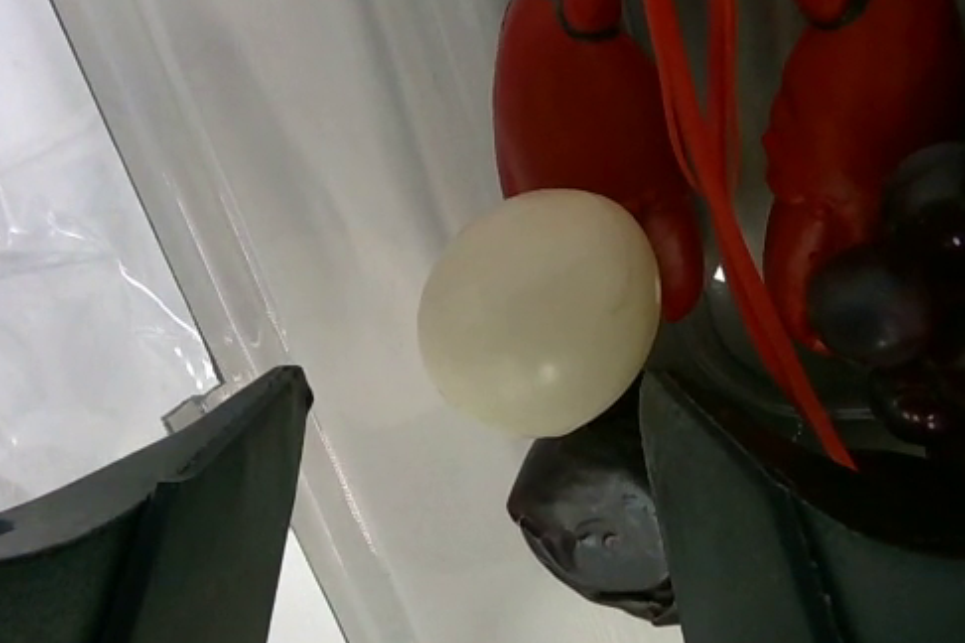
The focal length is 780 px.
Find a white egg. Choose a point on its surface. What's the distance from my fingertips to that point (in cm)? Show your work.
Where the fingertips would meet: pixel (471, 385), depth ~ 14.9 cm
White egg: pixel (539, 310), depth ~ 14.0 cm
Ahead = object depth - fingertip depth = 14.0 - 14.9 = -0.9 cm
Right of the fingertips ~ 1.2 cm
Down from the fingertips ~ -1.5 cm
Distance = sqrt(ahead**2 + right**2 + down**2) = sqrt((-0.9)**2 + 1.2**2 + (-1.5)**2) = 2.1 cm
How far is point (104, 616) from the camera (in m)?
0.07
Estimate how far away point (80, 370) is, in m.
0.35
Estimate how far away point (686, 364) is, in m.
0.19
